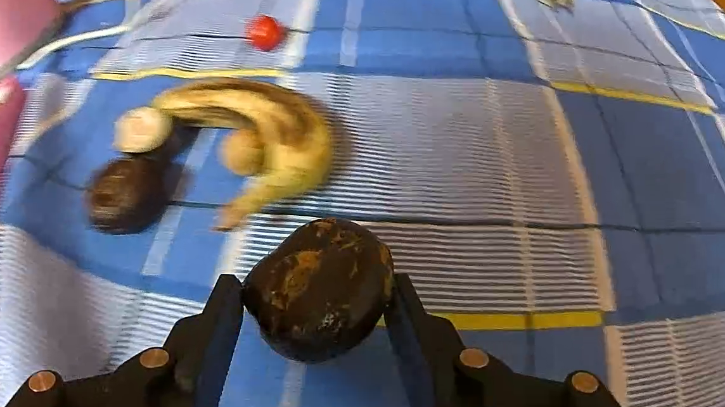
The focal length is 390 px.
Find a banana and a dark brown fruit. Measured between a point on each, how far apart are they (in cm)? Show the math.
Banana: at (294, 133), depth ≈ 18.5 cm
Dark brown fruit: at (319, 292), depth ≈ 10.3 cm
Offset in the image plane ≈ 5.4 cm
Depth offset = 18.5 − 10.3 = 8.2 cm
Total distance = √(offset in the image plane² + depth offset²) = √(5.4² + 8.2²) = 9.8 cm
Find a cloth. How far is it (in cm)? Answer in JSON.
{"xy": [600, 184], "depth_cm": 16.7}
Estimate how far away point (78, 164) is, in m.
0.223
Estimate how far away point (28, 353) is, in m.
0.121
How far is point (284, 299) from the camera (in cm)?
10.3
